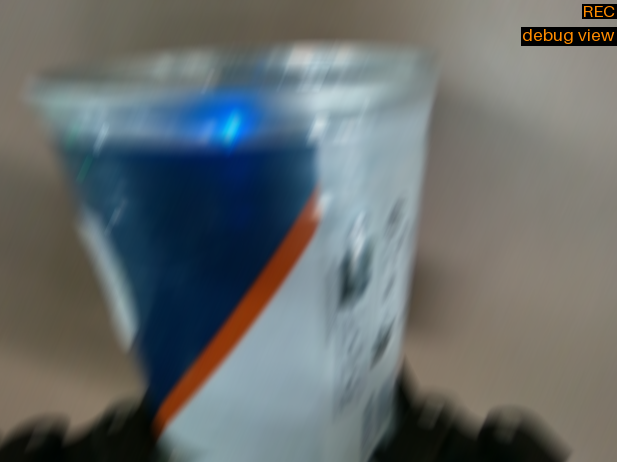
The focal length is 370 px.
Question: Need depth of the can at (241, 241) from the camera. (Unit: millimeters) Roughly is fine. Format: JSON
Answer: {"value_mm": 78}

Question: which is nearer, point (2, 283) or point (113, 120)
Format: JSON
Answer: {"value": "point (113, 120)"}

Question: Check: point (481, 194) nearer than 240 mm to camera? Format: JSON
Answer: {"value": true}

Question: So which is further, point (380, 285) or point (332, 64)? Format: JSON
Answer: {"value": "point (332, 64)"}

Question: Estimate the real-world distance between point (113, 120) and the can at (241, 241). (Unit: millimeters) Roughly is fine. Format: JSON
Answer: {"value_mm": 36}

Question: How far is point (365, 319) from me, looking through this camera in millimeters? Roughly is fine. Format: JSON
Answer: {"value_mm": 96}

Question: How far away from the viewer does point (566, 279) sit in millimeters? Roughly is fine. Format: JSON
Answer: {"value_mm": 149}

